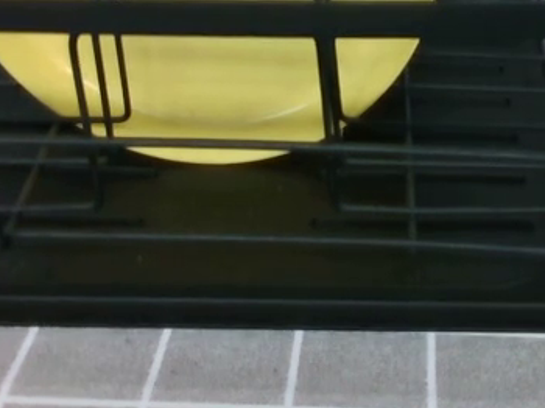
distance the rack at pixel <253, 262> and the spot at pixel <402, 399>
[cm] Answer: 7.7 cm
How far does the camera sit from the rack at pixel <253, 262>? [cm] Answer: 35.3 cm
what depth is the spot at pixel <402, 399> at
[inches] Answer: 12.4 in
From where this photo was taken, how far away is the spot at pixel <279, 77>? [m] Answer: 0.403 m
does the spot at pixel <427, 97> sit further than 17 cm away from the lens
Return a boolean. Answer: True
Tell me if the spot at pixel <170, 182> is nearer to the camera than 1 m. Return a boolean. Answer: True
